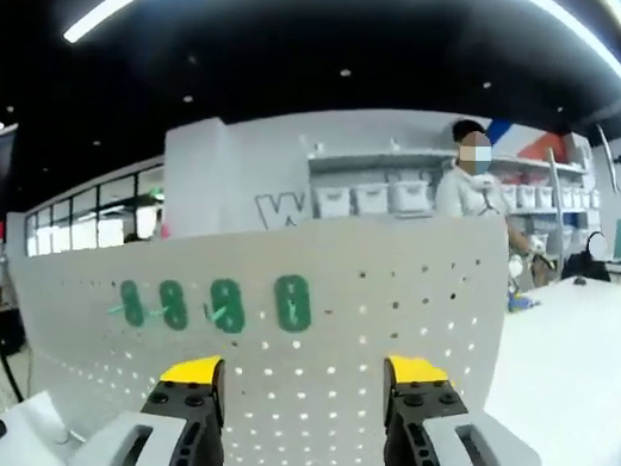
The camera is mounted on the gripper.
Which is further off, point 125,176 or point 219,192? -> point 125,176
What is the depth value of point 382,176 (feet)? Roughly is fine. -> 9
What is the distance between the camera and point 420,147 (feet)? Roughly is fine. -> 8
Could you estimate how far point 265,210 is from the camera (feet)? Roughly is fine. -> 9
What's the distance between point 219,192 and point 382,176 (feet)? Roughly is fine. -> 6
